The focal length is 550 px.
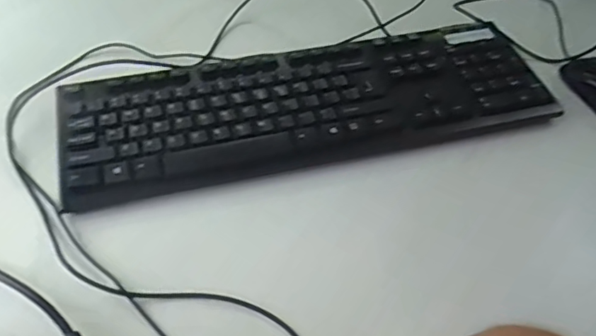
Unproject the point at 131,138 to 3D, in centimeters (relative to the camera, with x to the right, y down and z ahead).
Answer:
(-13.8, -2.4, 45.5)

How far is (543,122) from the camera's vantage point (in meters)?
0.514

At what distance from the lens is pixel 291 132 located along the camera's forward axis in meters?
0.467

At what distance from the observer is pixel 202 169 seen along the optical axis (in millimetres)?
446

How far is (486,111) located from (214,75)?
0.249 meters

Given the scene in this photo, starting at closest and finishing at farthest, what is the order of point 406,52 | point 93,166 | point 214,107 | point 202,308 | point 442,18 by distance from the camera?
point 202,308 < point 93,166 < point 214,107 < point 406,52 < point 442,18

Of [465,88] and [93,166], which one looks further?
[465,88]

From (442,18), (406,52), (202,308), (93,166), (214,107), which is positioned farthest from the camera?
(442,18)

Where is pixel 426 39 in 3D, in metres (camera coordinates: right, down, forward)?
(0.130, -0.130, 0.563)

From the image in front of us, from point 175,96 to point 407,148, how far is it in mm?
210

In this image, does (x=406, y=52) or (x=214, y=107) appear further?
(x=406, y=52)

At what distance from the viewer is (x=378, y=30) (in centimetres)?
55.7

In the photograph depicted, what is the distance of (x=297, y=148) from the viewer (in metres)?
0.463

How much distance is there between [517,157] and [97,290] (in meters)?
0.379

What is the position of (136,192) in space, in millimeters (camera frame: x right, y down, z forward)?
(-129, 19, 436)

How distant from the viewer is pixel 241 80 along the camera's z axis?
50.8 centimetres

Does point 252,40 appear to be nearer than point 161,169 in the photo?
No

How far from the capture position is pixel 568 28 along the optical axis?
0.599 meters

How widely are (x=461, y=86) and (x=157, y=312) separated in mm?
331

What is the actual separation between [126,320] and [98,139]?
156 millimetres

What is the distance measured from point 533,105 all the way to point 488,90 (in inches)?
1.68

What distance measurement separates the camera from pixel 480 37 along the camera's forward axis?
0.574m

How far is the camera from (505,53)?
548 mm
